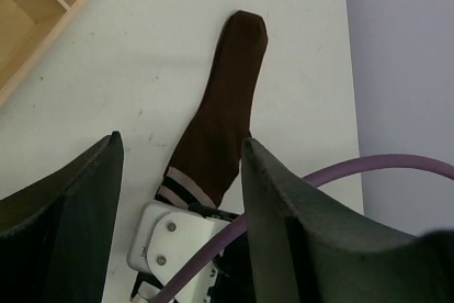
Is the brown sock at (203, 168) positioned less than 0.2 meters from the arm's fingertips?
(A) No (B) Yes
A
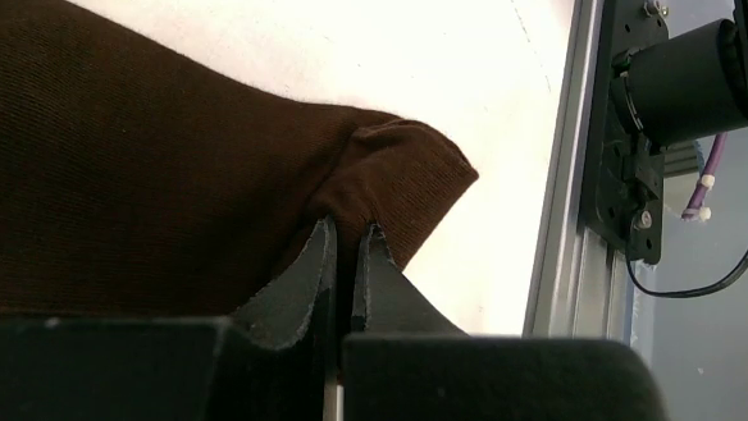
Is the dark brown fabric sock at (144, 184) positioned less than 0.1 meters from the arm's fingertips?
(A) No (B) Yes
B
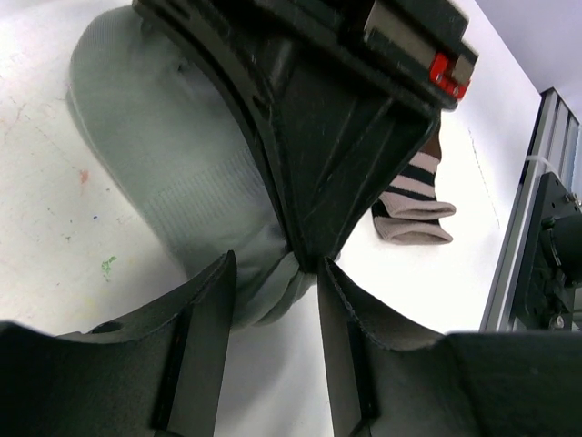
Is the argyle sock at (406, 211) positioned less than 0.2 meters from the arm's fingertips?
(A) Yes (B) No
A
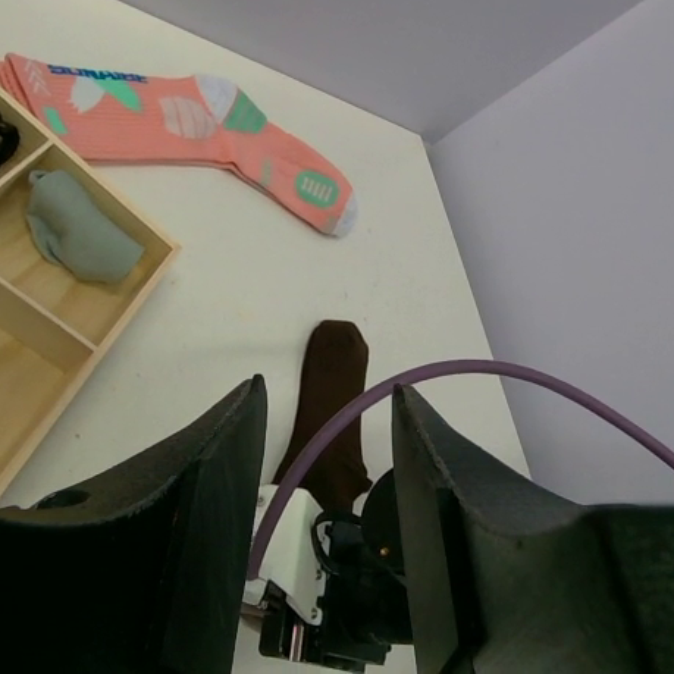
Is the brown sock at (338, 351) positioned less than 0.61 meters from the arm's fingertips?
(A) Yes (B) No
A
